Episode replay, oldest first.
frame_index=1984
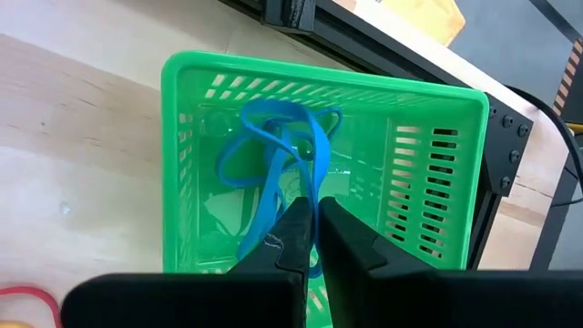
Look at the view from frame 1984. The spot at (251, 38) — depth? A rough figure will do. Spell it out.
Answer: One hundred fifty-seven millimetres.
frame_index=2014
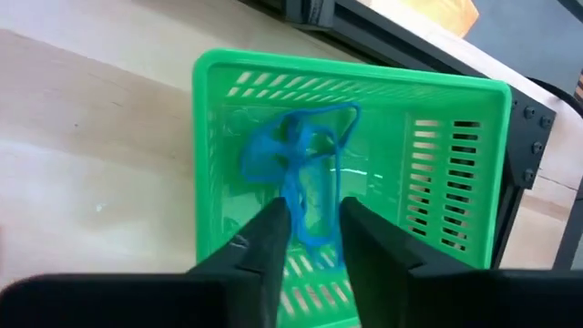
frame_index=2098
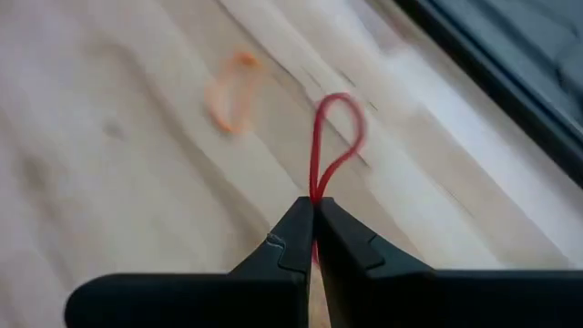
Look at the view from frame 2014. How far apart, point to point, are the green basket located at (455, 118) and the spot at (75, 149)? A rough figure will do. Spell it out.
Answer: One hundred ninety-nine millimetres.
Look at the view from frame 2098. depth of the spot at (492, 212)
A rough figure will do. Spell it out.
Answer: Two hundred thirty millimetres.
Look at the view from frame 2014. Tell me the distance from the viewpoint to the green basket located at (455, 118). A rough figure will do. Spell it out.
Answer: One hundred sixty-nine millimetres.
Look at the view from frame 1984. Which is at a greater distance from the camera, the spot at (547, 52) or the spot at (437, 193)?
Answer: The spot at (547, 52).
